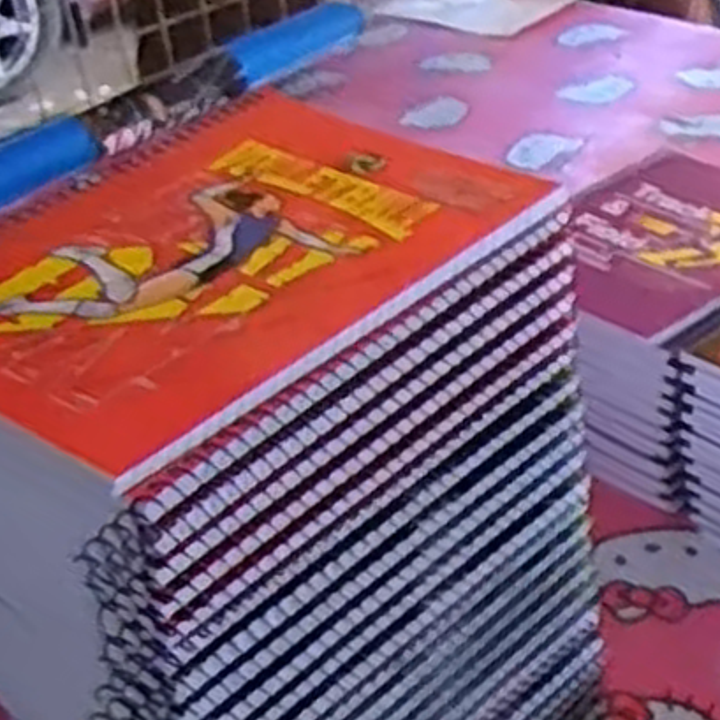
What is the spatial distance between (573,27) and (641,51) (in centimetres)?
11.2

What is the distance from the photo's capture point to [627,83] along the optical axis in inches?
52.29

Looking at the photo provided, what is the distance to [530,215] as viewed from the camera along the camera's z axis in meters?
0.435

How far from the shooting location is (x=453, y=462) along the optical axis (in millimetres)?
444

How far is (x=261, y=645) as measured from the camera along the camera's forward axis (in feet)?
1.302

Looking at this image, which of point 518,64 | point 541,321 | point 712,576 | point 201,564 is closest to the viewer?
point 201,564

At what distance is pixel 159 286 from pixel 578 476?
18.5 centimetres

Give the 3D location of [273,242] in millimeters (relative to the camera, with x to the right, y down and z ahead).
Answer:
(-29, -40, 435)

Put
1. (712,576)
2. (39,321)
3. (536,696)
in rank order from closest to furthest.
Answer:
(39,321)
(536,696)
(712,576)

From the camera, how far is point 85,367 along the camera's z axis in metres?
0.384

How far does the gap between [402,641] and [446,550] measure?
35 millimetres

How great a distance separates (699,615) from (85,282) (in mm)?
412

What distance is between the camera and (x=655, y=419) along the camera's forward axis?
28.81 inches

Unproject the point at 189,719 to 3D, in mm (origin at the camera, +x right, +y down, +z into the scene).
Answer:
(-50, 105, 382)

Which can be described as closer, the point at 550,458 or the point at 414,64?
the point at 550,458

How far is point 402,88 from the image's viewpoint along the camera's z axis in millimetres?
1390

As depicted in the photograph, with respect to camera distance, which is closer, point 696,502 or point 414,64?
point 696,502

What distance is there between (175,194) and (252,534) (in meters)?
0.153

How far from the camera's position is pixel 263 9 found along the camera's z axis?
1487 mm

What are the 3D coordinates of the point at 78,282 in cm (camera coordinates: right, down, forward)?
(-9.2, -2.5, 42.4)

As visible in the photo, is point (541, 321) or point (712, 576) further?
point (712, 576)

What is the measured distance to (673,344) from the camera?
703 millimetres

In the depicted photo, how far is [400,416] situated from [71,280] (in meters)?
0.117
